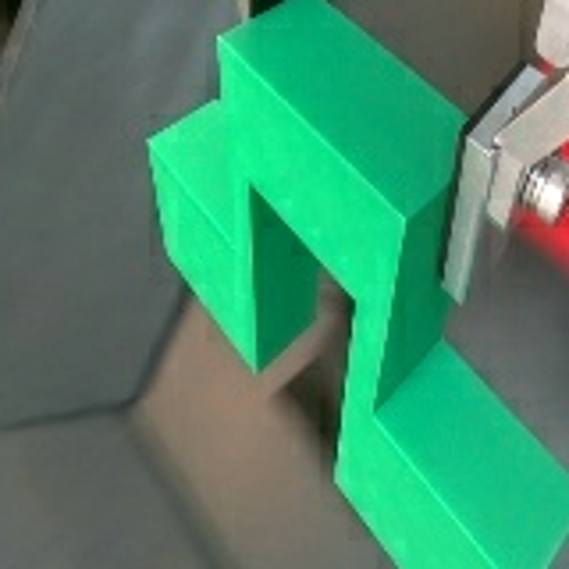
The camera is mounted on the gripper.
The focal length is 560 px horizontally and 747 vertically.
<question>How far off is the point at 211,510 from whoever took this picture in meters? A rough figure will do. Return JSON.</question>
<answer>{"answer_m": 0.54}</answer>
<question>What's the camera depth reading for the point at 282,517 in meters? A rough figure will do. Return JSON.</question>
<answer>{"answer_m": 0.50}</answer>
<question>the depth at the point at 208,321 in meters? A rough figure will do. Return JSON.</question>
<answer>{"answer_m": 0.56}</answer>
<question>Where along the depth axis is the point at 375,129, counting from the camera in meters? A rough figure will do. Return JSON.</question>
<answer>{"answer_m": 0.13}</answer>
